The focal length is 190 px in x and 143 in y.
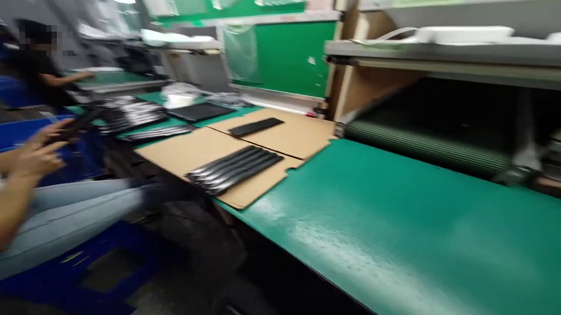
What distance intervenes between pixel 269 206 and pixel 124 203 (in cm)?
64.8

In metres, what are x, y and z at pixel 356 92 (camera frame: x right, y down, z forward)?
(0.282, -0.319, 0.675)

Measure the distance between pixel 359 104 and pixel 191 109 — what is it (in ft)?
3.453

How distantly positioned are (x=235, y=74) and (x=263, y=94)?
195mm

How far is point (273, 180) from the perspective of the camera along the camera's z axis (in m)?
0.470

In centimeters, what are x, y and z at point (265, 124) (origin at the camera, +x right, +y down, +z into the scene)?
(-6.3, -18.1, 79.0)

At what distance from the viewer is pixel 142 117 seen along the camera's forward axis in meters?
0.924

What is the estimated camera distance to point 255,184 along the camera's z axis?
1.515ft

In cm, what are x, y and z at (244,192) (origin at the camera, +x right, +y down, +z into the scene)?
(-8.3, 10.9, 43.9)

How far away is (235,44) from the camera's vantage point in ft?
2.731

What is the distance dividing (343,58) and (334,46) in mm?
44

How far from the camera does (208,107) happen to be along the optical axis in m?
1.294

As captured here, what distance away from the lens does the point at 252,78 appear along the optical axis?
91.5 cm

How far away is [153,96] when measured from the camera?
112.0 cm

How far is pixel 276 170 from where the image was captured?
50.2 centimetres

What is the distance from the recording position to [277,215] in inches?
15.43
